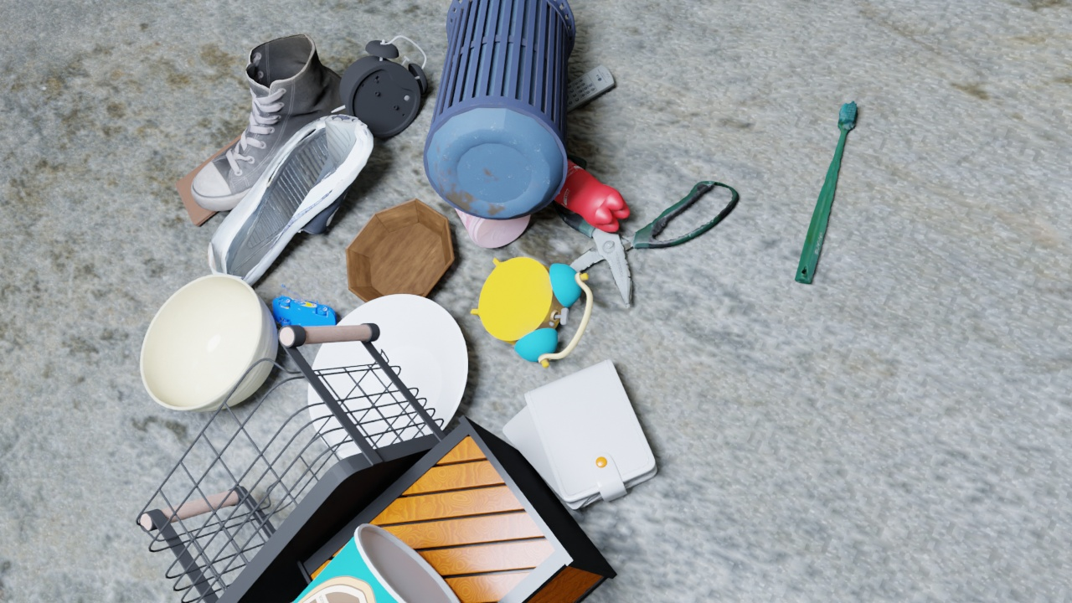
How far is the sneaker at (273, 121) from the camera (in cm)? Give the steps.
Opposite edges: (194, 199), (328, 67)
True size across the view ≈ 22.3 cm
Apparent size = sqrt((328 - 194)^2 + (199 - 67)^2) = 188 px
Focal length ≈ 770 px
Depth = focal length * true size / apparent size = 770 * 22.3 / 188 = 91.3 cm
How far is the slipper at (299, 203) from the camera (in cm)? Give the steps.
Opposite edges: (211, 272), (361, 121)
True size across the view ≈ 24.7 cm
Apparent size = sqrt((361 - 211)^2 + (272 - 121)^2) = 213 px
Depth = focal length * true size / apparent size = 770 * 24.7 / 213 = 89.3 cm
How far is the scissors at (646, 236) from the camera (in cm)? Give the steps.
Opposite edges: (564, 222), (739, 196)
True size across the view ≈ 17.7 cm
Apparent size = sqrt((739 - 564)^2 + (222 - 196)^2) = 177 px
Depth = focal length * true size / apparent size = 770 * 17.7 / 177 = 77.0 cm
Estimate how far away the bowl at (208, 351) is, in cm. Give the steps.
Opposite edges: (140, 350), (277, 349)
True size across the view ≈ 14.8 cm
Apparent size = sqrt((277 - 140)^2 + (350 - 349)^2) = 137 px
Depth = focal length * true size / apparent size = 770 * 14.8 / 137 = 83.2 cm
